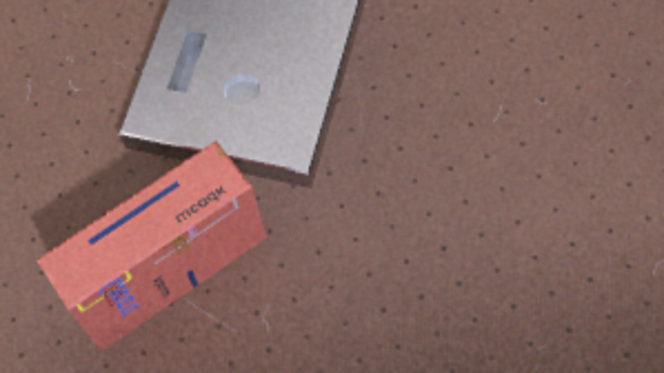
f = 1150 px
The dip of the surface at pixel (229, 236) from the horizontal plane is 90 deg.
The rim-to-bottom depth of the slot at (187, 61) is 0.3 in.
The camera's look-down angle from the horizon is 66 deg.
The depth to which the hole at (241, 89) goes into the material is 0.2 in.
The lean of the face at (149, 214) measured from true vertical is 90 deg.
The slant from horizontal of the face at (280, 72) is 0 deg.
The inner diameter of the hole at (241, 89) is 0.4 in.
